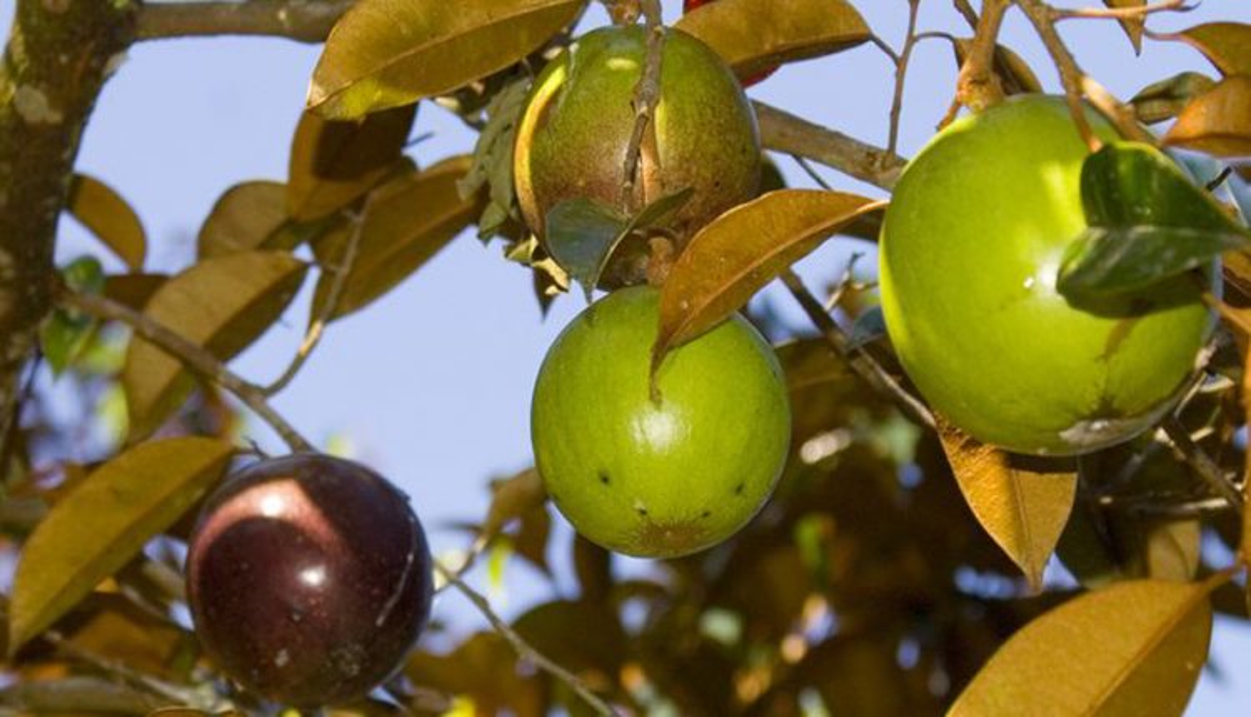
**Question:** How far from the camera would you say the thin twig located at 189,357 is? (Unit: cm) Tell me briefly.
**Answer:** That's 96.7 cm.

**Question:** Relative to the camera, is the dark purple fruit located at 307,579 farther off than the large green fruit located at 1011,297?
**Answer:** Yes

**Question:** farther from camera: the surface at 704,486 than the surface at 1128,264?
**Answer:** Yes

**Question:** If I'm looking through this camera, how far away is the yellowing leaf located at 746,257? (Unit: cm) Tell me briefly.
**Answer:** Roughly 68.3 cm from the viewpoint.

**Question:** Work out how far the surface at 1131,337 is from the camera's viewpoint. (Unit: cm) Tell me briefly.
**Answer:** Close to 62.7 cm.

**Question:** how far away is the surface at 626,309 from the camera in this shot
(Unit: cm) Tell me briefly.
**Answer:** Looks like 70.2 cm.

